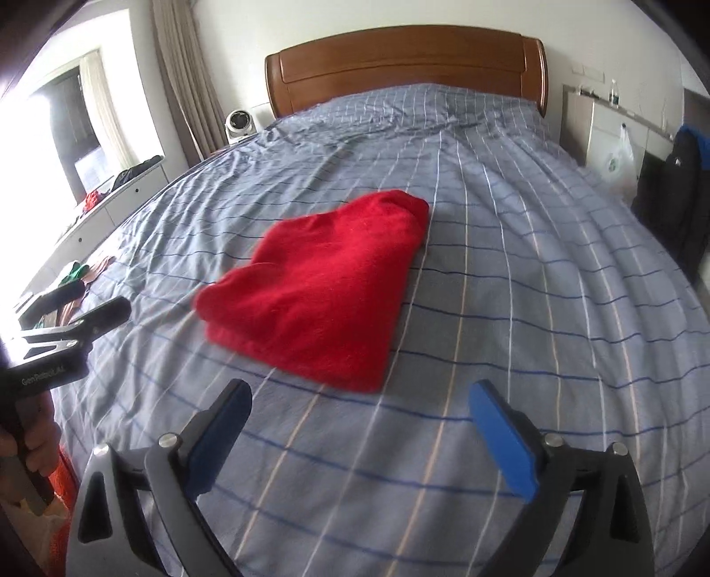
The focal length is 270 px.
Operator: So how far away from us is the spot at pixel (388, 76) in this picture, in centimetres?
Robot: The spot at pixel (388, 76) sits about 118.2 cm away.
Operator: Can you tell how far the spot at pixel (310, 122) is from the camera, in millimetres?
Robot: Roughly 1132 mm from the viewpoint.
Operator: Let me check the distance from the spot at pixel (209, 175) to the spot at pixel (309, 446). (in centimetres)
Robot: My estimate is 91.9 cm.
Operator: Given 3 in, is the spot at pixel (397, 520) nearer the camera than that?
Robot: Nope.
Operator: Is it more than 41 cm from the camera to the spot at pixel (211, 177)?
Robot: Yep.
